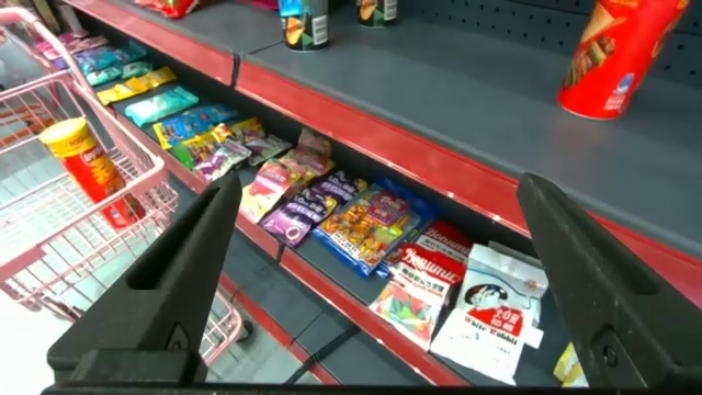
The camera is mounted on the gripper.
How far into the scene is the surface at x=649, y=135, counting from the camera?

approx. 346 mm

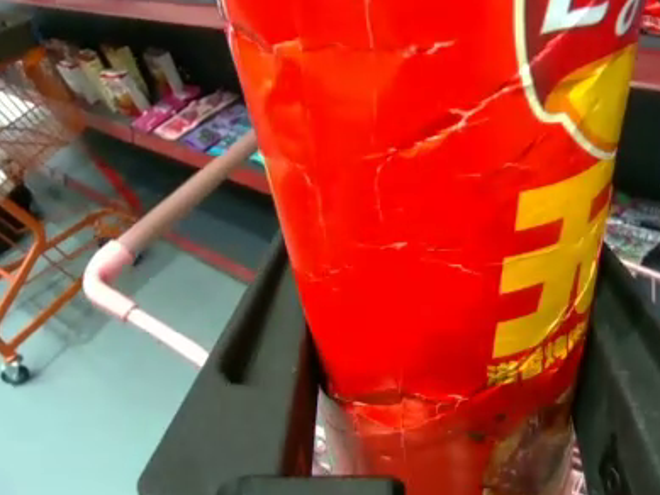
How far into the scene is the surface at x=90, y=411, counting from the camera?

approx. 1652 mm

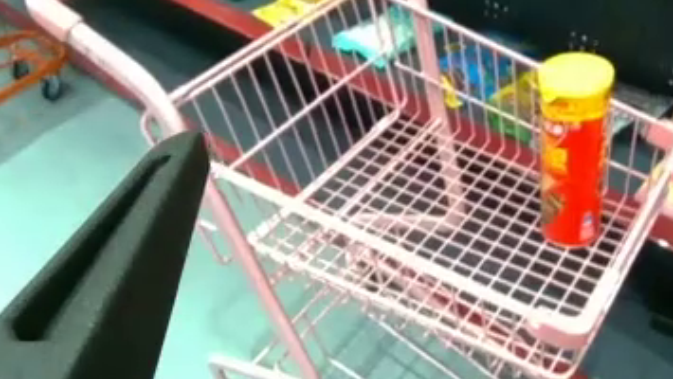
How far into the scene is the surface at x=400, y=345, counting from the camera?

approx. 1221 mm

